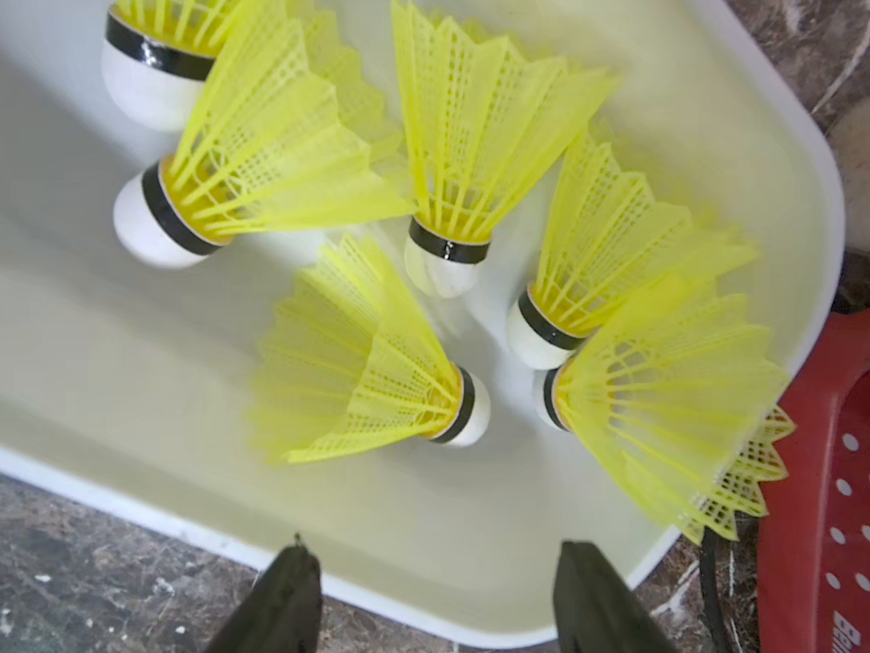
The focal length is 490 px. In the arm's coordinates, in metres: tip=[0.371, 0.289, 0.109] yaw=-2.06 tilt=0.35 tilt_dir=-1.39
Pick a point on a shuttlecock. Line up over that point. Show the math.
Shuttlecock: pixel (369, 384)
Where the gripper would land: (393, 429)
Offset right in the image ≈ -0.006 m
Offset up in the image ≈ 0.014 m
Image right, in the arm's axes = (cos(yaw), sin(yaw)) = (cos(-2.06), sin(-2.06)) = (-0.470, -0.883)
Image up, in the arm's axes = (-sin(yaw), cos(yaw)) = (0.883, -0.470)
Move = offset right · image right + offset up · image up = -0.006 · (-0.470, -0.883) + 0.014 · (0.883, -0.470) = (0.015, -0.001) m
Target = tip + move = (0.371, 0.289) + (0.015, -0.001) = (0.386, 0.288) m
Distance to move = √(0.015² + (-0.001)²) = 0.015 m
Already lined up (within 0.02 m)? 0.015 < 0.02, so yes
